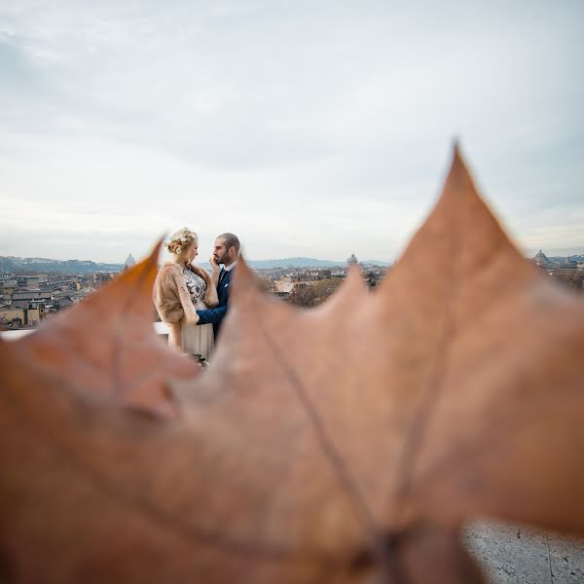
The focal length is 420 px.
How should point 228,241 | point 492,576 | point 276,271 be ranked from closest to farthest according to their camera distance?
point 492,576
point 228,241
point 276,271

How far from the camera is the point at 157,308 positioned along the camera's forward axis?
7.94 ft

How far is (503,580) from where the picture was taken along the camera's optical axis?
4.43 ft

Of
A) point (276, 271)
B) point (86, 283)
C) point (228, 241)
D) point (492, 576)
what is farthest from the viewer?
point (276, 271)

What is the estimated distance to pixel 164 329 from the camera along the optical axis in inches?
114

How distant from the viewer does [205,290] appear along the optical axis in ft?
8.64

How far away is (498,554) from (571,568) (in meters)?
0.23

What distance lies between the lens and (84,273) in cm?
1431

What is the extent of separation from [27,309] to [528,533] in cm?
1133

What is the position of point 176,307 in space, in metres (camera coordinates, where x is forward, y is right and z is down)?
(2.38, -0.66, 0.09)

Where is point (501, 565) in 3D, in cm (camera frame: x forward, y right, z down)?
(143, 72, 94)

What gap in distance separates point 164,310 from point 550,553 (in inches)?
80.3

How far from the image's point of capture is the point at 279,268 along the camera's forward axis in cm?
2408

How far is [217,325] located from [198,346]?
0.20 meters

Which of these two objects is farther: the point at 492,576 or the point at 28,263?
the point at 28,263

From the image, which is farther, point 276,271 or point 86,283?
point 276,271

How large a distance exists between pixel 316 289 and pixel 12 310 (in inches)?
332

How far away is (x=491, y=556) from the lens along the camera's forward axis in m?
1.46

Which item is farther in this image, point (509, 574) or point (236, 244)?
point (236, 244)

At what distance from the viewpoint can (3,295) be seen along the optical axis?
469 inches

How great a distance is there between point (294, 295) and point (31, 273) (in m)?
9.42

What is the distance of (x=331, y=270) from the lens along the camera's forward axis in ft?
54.3

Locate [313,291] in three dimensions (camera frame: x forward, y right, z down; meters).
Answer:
(12.77, 0.67, -0.01)
